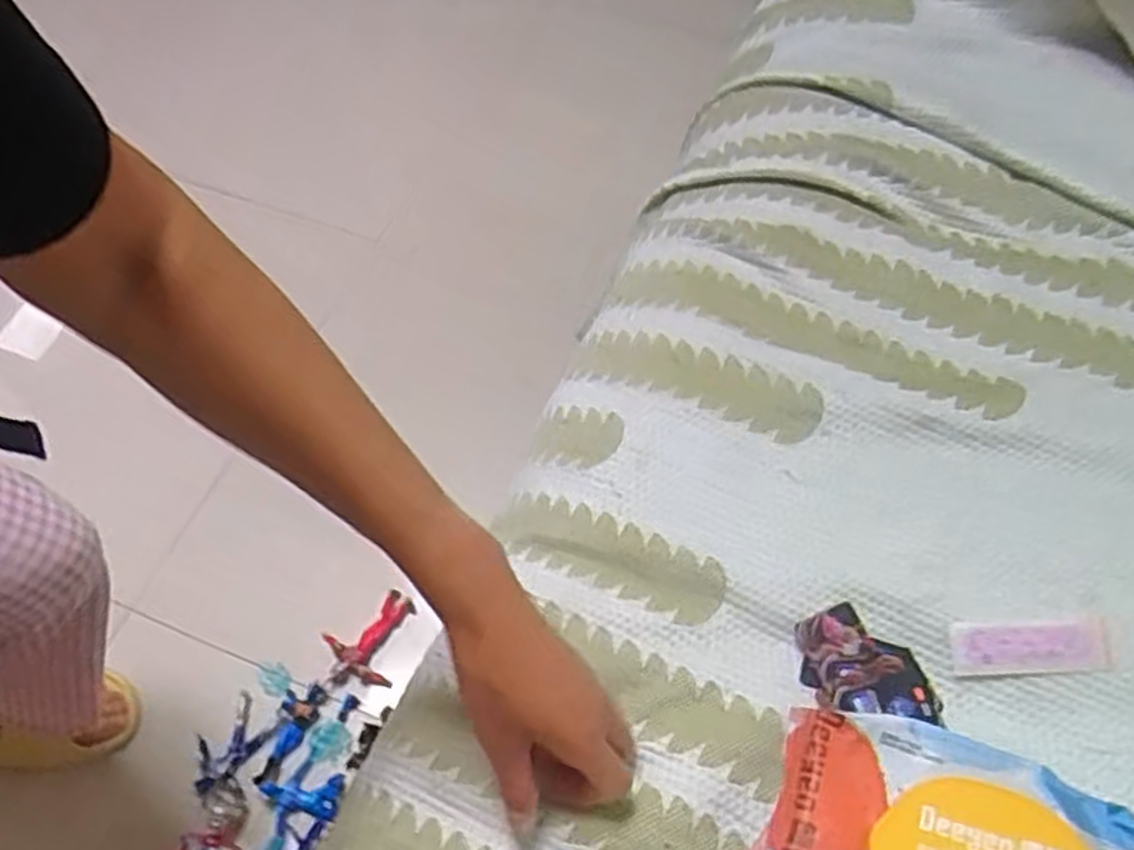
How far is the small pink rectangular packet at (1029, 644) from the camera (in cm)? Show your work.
Edge pixels: (950, 652), (1109, 645)
Physical size: about 9.5 cm
Apparent size = sqrt((1109 - 950)^2 + (652 - 645)^2) = 159 px
Focal length: about 880 px
Depth = focal length * physical size / apparent size = 880 * 9.5 / 159 = 52.6 cm
